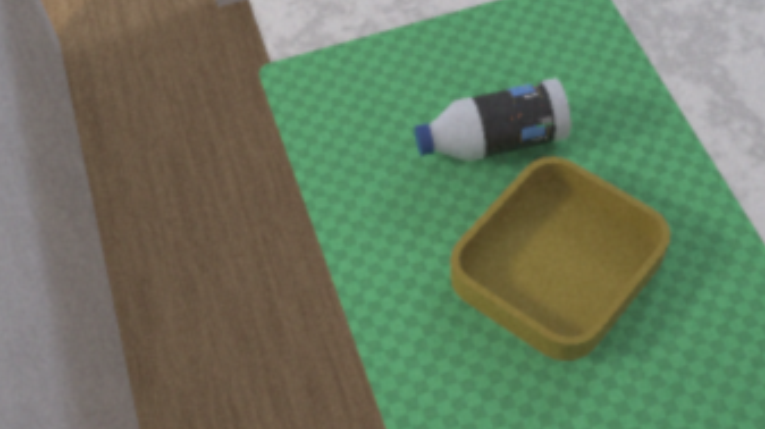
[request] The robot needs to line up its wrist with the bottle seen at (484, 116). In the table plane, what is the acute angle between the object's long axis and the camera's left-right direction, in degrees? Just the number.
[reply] 14
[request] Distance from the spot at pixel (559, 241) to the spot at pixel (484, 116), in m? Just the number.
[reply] 0.14
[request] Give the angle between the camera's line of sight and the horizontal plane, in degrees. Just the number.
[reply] 55
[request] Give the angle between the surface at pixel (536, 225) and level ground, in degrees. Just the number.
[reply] 0
